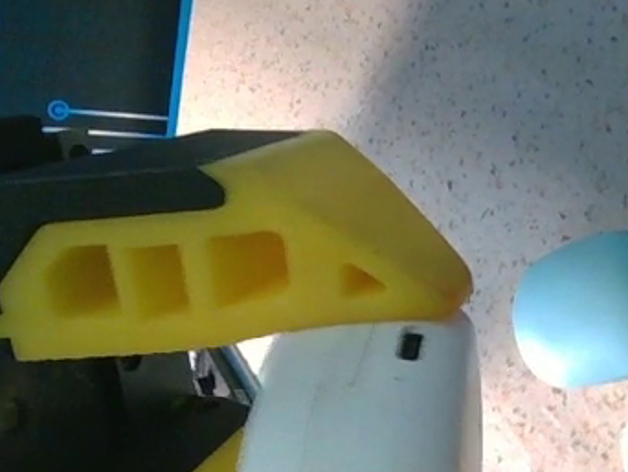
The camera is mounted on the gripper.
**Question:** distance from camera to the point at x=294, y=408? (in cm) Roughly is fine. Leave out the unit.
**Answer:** 8

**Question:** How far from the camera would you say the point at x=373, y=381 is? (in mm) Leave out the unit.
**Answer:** 84

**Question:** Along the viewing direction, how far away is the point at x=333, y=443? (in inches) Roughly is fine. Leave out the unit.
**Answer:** 3

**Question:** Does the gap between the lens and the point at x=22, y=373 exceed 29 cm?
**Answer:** Nope

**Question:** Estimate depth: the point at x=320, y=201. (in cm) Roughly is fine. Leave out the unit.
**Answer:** 10

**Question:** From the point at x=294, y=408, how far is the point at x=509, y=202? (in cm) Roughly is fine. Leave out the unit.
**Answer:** 19

